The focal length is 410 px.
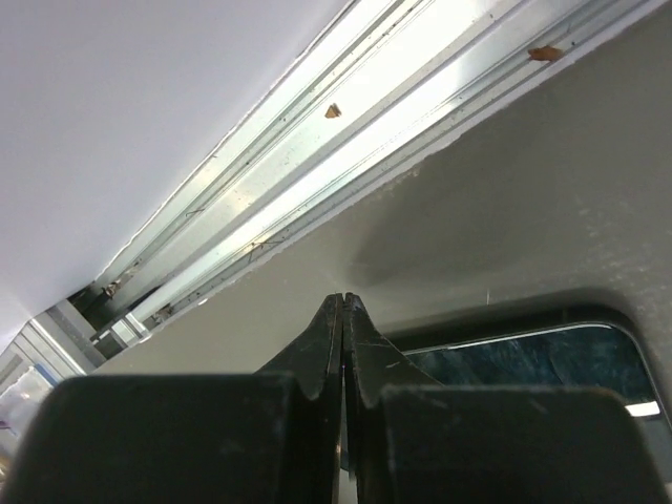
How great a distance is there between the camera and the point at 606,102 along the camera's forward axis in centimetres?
9.5

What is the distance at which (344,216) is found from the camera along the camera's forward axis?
145mm

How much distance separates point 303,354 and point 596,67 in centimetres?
9.3

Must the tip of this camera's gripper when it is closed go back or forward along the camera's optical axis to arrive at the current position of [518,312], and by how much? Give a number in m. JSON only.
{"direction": "back", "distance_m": 0.019}

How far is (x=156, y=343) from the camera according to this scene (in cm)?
25.4

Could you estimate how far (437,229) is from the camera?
0.13 meters

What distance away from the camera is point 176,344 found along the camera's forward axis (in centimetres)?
24.3

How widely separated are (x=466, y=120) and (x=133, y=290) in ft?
0.84

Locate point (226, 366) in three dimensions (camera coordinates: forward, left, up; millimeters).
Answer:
(229, 64, -64)

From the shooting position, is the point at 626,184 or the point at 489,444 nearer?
the point at 489,444

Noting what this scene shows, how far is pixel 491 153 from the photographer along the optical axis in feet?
0.37

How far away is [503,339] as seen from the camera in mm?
133

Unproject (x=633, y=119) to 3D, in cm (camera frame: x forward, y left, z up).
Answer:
(9.4, -6.8, 3.1)

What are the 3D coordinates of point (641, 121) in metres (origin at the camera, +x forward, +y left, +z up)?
(0.094, -0.069, 0.030)

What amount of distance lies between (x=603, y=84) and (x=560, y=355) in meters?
0.08

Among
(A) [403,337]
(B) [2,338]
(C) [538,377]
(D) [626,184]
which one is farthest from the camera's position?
(B) [2,338]

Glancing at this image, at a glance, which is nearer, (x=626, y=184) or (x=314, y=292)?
(x=626, y=184)

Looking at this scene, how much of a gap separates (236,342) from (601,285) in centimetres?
16.5

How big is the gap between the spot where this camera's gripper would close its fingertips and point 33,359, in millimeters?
355

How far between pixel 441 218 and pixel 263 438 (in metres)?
0.11

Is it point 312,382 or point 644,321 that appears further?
point 644,321

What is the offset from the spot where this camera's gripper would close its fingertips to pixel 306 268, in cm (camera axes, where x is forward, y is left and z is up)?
(1.6, 1.5, 1.3)

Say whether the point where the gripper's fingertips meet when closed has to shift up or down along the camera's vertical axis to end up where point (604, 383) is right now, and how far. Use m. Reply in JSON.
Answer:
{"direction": "down", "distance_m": 0.020}

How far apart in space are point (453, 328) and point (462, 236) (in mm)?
36

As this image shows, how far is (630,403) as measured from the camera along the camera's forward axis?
0.400 feet

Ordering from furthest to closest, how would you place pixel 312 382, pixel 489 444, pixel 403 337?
pixel 403 337, pixel 312 382, pixel 489 444

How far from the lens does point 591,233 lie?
0.11m
